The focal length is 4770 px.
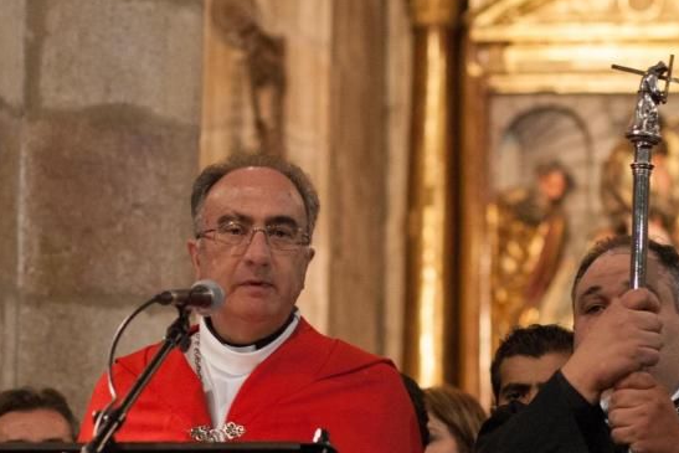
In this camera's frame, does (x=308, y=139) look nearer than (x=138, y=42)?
No

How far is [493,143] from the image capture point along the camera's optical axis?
1003 inches

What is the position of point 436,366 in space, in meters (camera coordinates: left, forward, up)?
(-0.50, 24.81, -0.73)

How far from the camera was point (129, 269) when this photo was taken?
1636 cm

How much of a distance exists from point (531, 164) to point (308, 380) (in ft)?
44.8

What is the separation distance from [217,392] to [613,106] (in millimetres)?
13393

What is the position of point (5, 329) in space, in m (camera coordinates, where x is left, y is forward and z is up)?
(1.13, 16.07, -0.35)

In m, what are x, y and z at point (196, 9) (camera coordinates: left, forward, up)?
(0.51, 16.90, 0.77)

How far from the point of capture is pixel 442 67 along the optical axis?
83.7ft

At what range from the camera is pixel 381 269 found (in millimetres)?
25666

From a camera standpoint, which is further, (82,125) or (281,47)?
(281,47)

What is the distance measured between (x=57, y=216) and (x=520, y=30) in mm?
9339

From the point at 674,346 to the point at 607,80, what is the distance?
14.2 meters

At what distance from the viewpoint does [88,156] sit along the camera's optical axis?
1646 cm

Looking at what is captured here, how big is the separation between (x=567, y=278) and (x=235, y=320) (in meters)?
13.3

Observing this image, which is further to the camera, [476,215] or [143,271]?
[476,215]

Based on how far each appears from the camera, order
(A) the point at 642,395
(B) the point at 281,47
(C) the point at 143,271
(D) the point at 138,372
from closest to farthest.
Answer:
(A) the point at 642,395 → (D) the point at 138,372 → (C) the point at 143,271 → (B) the point at 281,47

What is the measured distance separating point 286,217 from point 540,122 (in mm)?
13708

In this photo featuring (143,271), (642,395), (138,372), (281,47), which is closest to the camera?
(642,395)

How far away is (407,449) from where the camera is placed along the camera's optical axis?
11779mm

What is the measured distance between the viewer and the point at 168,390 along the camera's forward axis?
1215cm

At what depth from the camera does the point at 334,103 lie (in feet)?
77.6

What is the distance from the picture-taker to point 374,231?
25.6 metres
